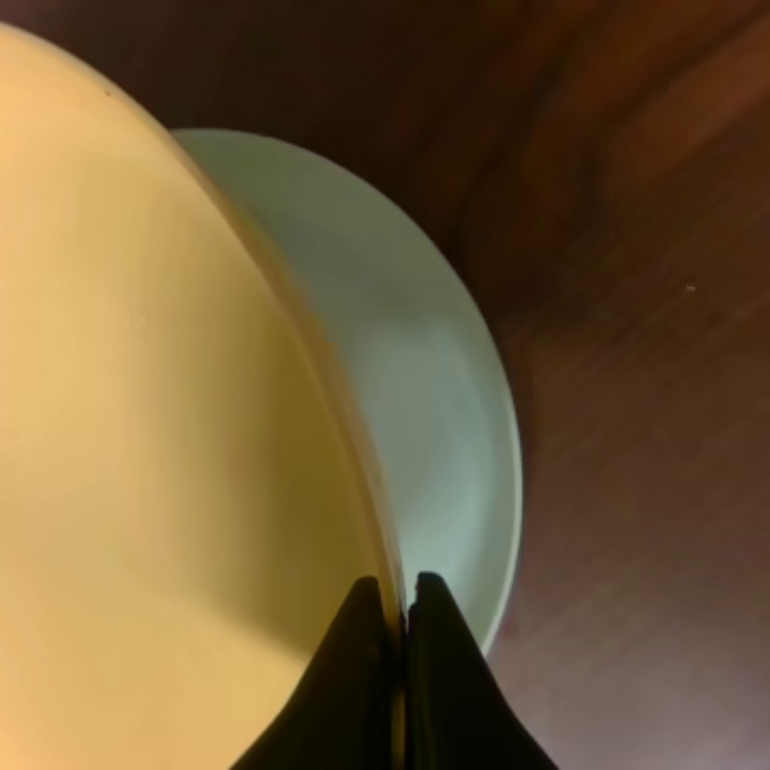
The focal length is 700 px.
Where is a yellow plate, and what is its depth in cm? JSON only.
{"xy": [11, 407], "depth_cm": 11.9}
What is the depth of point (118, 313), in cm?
11.0
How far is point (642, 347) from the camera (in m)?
0.175
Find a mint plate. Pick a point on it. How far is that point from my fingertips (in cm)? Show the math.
Where the fingertips would meet: at (388, 637), depth ≈ 9.5 cm
Mint plate: at (428, 386), depth ≈ 17.8 cm
Ahead = object depth - fingertip depth = 17.8 - 9.5 = 8.3 cm
Right of the fingertips ≈ 1.0 cm
Down from the fingertips ≈ -3.4 cm
Straight-line distance = √(ahead² + right² + down²) = √(8.3² + 1.0² + (-3.4)²) = 9.0 cm
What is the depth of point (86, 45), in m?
0.221
